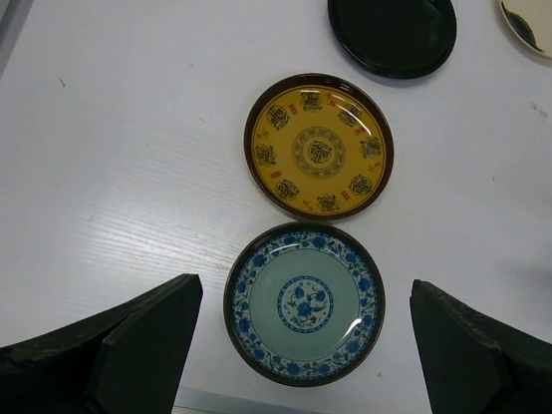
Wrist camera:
**How far away from the fingertips is the teal plate at pixel 304,296?
1: 4.3 inches
2: 1.0 inches
3: 2.1 inches
4: 8.9 inches**
4: 8.9 inches

**distance left right from fingers to the round mustard patterned plate at pixel 317,139?**
Right by 0.1 inches.

**Would the gripper have to move left or right to meet the black plate at pixel 402,39?
1: right
2: left**
1: right

**What is the projected distance from the fingertips to the black plate at pixel 402,39 along the approach direction?
1: 9.7 inches
2: 21.7 inches
3: 6.5 inches
4: 14.5 inches**
4: 14.5 inches

